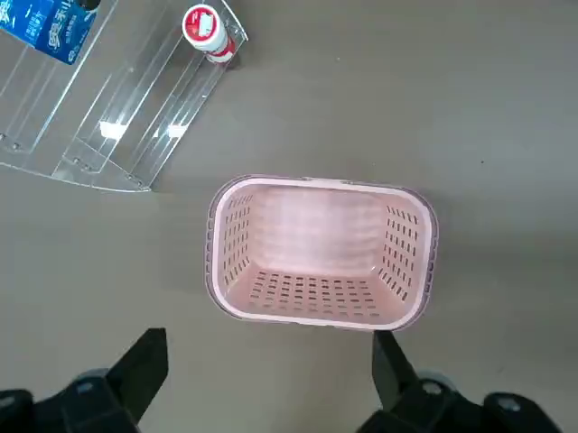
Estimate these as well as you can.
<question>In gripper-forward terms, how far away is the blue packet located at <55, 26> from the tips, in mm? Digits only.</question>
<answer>232</answer>
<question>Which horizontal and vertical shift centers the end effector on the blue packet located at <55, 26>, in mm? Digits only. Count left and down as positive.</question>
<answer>[+240, -226]</answer>
